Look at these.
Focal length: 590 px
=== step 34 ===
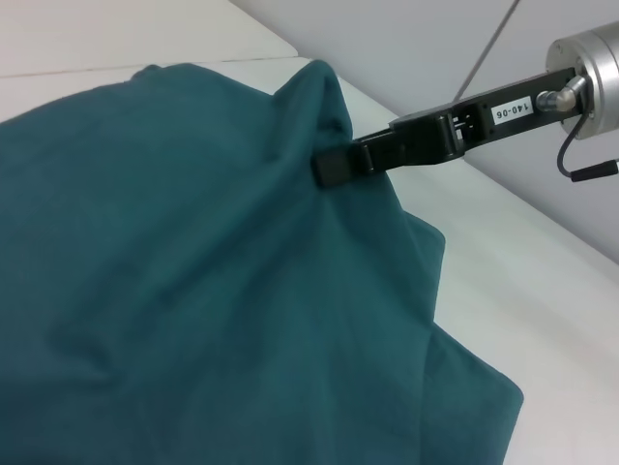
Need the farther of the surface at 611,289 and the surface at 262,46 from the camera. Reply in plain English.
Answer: Of the surface at 611,289 and the surface at 262,46, the more distant from the viewpoint is the surface at 262,46.
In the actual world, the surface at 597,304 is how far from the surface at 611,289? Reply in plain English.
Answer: The straight-line distance between the surface at 597,304 and the surface at 611,289 is 5.9 centimeters.
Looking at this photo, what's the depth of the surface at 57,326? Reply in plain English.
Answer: In camera coordinates, the surface at 57,326 has a depth of 23.2 centimeters.
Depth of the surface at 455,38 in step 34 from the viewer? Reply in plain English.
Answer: The surface at 455,38 in step 34 lies at roughly 66.7 centimeters from the camera.
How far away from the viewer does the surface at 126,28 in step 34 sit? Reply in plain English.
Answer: The surface at 126,28 in step 34 appears at a camera distance of 53.7 centimeters.
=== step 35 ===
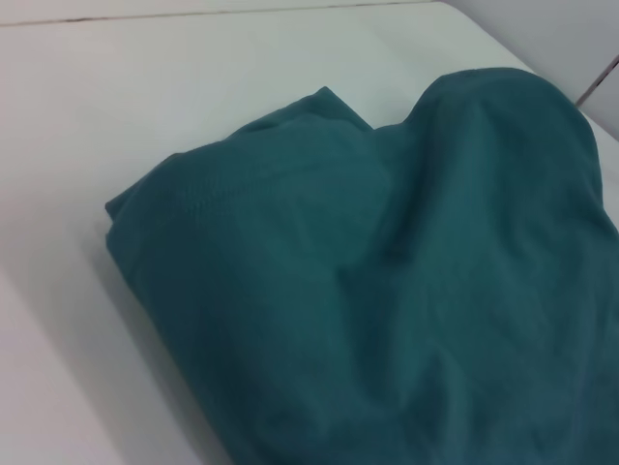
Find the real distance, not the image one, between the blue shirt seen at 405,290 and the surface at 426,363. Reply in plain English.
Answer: The actual distance between the blue shirt seen at 405,290 and the surface at 426,363 is close to 2.9 centimeters.
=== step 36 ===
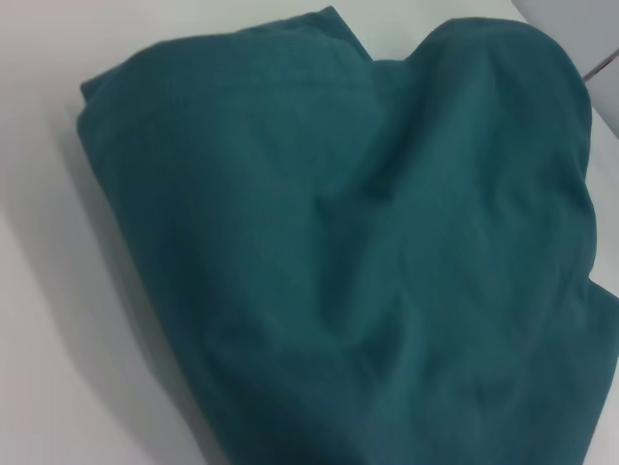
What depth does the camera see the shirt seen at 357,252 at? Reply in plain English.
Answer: From the viewpoint of this photo, the shirt seen at 357,252 is 22.7 centimeters away.
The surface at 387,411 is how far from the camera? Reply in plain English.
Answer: The distance from the camera to the surface at 387,411 is 20.6 centimeters.
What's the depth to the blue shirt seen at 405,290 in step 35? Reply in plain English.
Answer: The camera is separated from the blue shirt seen at 405,290 in step 35 by 24.1 centimeters.
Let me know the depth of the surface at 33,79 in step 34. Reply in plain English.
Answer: The depth of the surface at 33,79 in step 34 is 39.5 centimeters.
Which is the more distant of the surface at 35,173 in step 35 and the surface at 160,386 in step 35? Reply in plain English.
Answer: Of the surface at 35,173 in step 35 and the surface at 160,386 in step 35, the camera is farther from the surface at 35,173 in step 35.
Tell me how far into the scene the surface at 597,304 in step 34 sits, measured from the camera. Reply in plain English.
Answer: The photo places the surface at 597,304 in step 34 at a depth of 52.1 centimeters.
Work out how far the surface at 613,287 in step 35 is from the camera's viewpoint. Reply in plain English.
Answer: From the lens, the surface at 613,287 in step 35 is about 31.8 centimeters away.
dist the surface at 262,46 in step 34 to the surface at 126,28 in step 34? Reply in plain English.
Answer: Taking depth into account, the surface at 262,46 in step 34 and the surface at 126,28 in step 34 are 18.6 centimeters apart.
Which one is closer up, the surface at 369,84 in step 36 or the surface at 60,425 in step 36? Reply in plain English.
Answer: For the surface at 369,84 in step 36 versus the surface at 60,425 in step 36, closer to the camera is the surface at 60,425 in step 36.
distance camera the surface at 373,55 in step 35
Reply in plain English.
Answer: The depth at the surface at 373,55 in step 35 is 48.5 centimeters.
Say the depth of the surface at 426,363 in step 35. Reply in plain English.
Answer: From the lens, the surface at 426,363 in step 35 is about 23.3 centimeters away.
